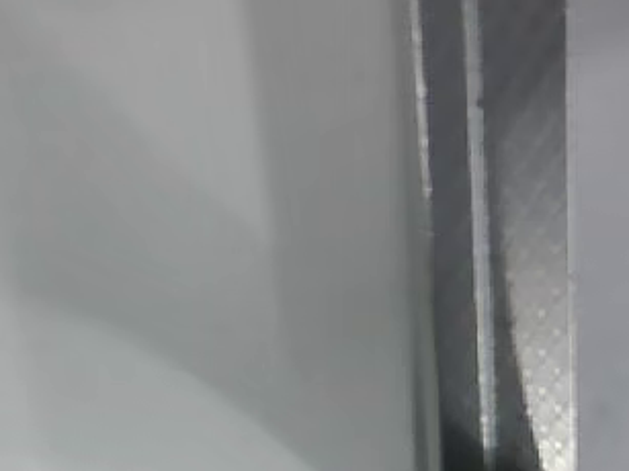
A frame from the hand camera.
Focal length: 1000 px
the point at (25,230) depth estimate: 0.154 meters
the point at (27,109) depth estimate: 0.150 meters
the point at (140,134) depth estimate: 0.151 meters
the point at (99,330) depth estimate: 0.159 meters
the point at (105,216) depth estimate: 0.154 meters
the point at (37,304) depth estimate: 0.157 meters
